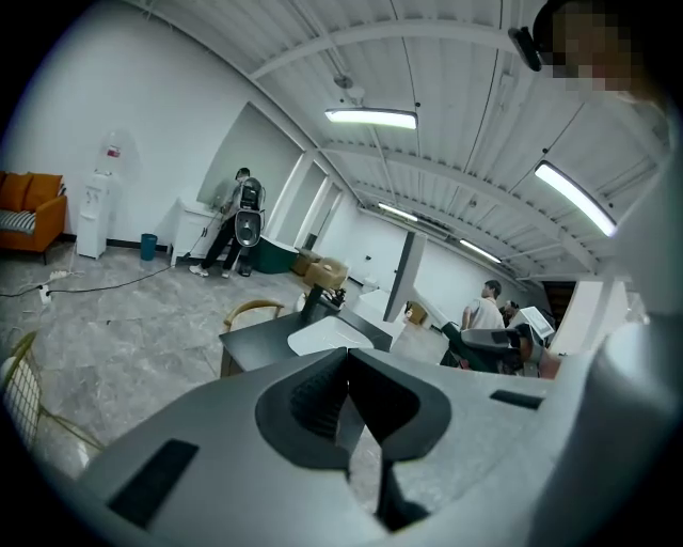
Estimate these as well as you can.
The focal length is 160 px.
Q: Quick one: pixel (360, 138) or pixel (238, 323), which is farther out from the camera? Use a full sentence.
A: In terms of distance to the camera, between pixel (238, 323) and pixel (360, 138) the larger belongs to pixel (360, 138).
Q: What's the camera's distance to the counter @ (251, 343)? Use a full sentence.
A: The counter @ (251, 343) sits 42 cm from the camera.
